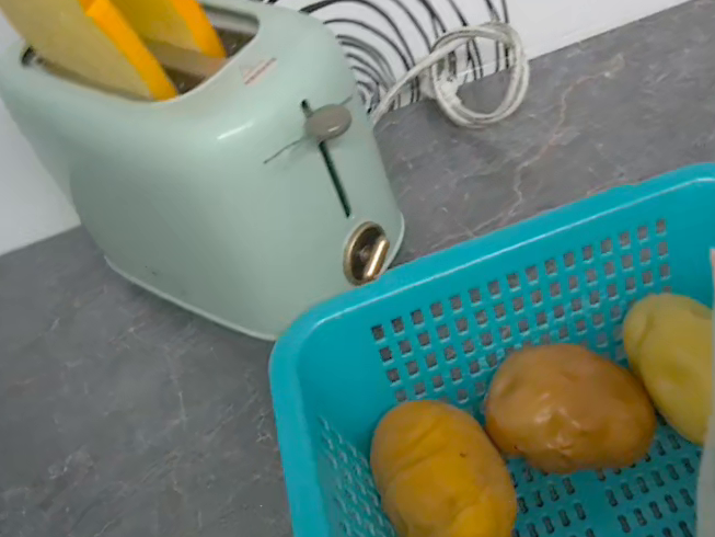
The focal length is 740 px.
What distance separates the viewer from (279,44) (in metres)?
0.431

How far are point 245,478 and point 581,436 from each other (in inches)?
8.04

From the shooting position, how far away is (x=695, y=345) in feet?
1.103

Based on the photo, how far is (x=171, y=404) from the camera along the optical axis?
0.501 m

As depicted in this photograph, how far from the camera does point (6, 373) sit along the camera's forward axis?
0.566 meters

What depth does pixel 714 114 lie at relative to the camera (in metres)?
0.545

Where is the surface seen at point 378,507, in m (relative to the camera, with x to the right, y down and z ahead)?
(0.013, 0.110, 0.357)

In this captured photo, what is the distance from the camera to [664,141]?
54.1cm

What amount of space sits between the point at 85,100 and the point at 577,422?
0.314 m

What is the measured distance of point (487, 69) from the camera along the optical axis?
661 millimetres

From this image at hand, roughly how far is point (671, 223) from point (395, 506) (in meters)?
0.196

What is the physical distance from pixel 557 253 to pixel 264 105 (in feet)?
0.557

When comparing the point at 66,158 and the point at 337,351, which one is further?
the point at 66,158

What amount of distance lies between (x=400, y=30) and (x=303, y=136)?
0.259 m

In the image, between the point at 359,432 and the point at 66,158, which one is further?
the point at 66,158

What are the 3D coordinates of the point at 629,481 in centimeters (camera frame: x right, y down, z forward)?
(14.6, 10.7, 36.7)

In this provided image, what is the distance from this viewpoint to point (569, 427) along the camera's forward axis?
34.4 centimetres

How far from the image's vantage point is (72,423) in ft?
1.694

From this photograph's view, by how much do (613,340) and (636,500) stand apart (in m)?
0.084

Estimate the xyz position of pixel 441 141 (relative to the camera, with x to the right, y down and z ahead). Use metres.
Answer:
(0.075, -0.097, 0.613)
